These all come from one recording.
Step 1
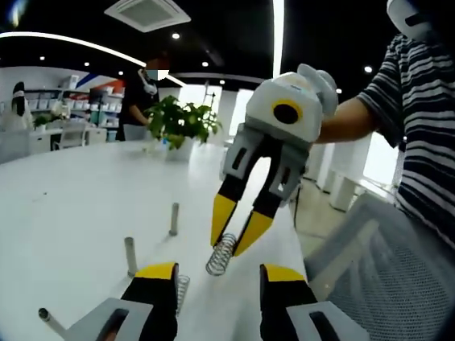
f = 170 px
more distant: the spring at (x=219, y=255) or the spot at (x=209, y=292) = spot at (x=209, y=292)
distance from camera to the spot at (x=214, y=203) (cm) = 15.2
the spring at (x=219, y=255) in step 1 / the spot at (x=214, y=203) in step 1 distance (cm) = 4.8
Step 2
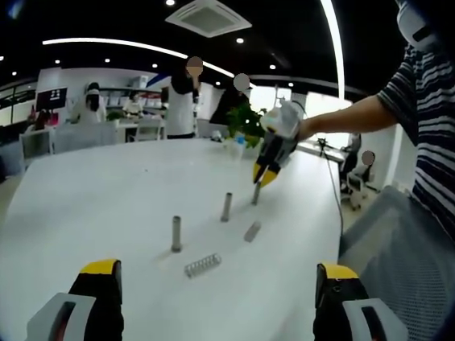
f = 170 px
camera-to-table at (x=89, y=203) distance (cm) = 28.5
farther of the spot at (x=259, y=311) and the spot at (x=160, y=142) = spot at (x=160, y=142)
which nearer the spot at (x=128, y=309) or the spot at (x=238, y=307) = spot at (x=128, y=309)
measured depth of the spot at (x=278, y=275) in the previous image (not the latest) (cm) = 8.1
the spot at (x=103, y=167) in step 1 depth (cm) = 52.1
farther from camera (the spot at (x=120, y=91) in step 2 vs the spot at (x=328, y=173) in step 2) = spot at (x=120, y=91) in step 2
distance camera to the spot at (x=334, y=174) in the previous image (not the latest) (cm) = 388.0
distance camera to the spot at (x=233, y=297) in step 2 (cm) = 16.3
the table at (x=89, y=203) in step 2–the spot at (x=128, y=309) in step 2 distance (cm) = 27.6
